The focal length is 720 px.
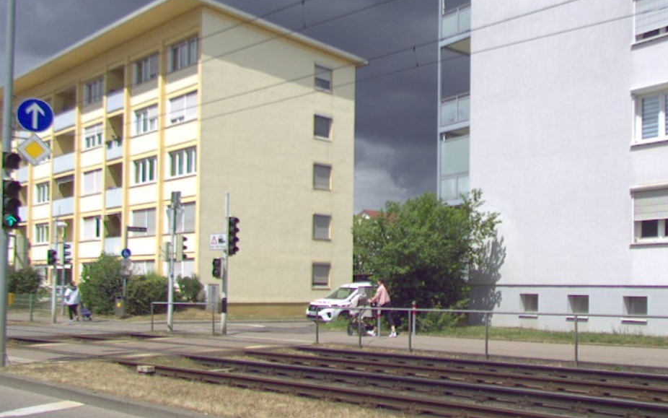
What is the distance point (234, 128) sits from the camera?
36.0m

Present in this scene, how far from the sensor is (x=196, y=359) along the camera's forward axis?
48.0ft

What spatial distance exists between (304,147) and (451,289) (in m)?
18.5

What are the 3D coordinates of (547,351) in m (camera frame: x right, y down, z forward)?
(4.78, 3.10, 15.63)

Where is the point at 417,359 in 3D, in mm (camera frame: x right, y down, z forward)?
(1801, 3144, 15275)

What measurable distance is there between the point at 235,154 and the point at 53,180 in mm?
17468

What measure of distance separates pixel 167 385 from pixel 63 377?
1.62 metres

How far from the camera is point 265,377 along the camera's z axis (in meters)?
12.8

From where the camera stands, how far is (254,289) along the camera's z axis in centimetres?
3604

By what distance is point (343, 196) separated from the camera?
133 feet

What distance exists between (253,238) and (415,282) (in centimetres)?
1664

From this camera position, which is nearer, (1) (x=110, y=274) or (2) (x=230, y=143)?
(1) (x=110, y=274)

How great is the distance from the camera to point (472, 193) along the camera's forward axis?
21.7 m

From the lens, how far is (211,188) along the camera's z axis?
34.9 metres

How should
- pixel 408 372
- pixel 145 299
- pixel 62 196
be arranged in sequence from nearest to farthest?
1. pixel 408 372
2. pixel 145 299
3. pixel 62 196

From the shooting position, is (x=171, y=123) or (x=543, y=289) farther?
(x=171, y=123)

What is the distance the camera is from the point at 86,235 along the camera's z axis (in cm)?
4414

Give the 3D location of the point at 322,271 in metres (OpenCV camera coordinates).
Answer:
(-0.59, 3.32, 39.07)

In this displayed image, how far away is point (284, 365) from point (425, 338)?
5.63m

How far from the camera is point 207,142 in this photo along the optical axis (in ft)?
115

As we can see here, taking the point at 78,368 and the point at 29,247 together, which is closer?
the point at 78,368

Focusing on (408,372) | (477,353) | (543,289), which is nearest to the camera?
(408,372)

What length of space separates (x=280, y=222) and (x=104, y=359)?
23.1 meters
